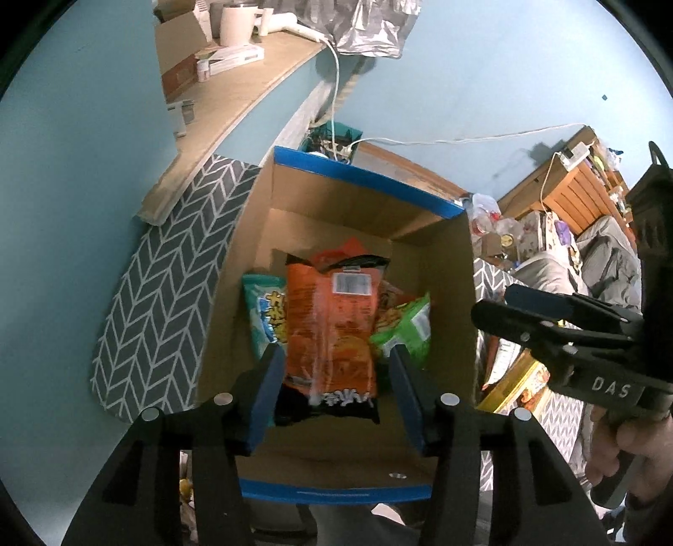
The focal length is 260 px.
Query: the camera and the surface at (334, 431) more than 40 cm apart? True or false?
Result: false
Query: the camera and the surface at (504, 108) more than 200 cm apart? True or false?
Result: false
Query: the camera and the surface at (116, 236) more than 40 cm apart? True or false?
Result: false
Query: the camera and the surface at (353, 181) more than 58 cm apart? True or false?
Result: false
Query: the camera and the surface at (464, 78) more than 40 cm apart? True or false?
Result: true
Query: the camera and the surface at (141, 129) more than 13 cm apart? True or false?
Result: true
